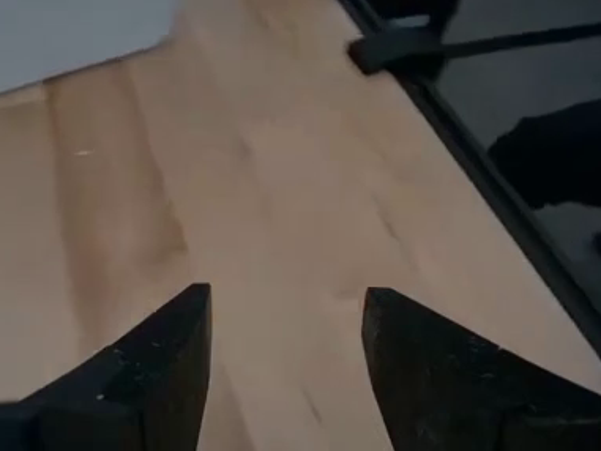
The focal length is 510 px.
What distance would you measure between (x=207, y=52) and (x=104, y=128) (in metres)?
0.082

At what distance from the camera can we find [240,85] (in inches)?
11.20

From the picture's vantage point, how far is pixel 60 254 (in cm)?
20.8

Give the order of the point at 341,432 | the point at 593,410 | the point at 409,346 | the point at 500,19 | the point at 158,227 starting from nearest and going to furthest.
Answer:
the point at 593,410, the point at 409,346, the point at 341,432, the point at 158,227, the point at 500,19

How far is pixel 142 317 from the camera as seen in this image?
0.654ft

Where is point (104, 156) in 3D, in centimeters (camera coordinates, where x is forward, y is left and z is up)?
(24.1, 9.6, 3.4)

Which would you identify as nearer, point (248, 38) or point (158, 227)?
point (158, 227)

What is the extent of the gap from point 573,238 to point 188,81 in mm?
214

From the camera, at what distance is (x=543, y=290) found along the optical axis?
0.786ft

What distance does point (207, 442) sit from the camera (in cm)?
17.8

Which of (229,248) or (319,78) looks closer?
(229,248)

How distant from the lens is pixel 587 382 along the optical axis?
21.7cm

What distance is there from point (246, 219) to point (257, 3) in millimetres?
172

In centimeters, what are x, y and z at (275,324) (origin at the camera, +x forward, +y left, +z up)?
(20.8, 1.1, -4.0)

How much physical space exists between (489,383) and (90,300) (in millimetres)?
171

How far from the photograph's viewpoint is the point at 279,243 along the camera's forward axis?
230mm

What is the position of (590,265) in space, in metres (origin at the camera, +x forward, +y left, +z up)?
(0.251, -0.134, -0.019)

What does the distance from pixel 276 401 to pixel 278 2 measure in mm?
257

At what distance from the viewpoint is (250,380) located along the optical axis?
0.193 meters

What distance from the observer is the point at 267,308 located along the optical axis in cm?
21.1

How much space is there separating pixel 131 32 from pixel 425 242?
7.47 inches

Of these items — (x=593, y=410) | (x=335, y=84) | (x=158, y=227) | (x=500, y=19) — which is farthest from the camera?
(x=500, y=19)

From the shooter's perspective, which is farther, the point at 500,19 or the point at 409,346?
the point at 500,19
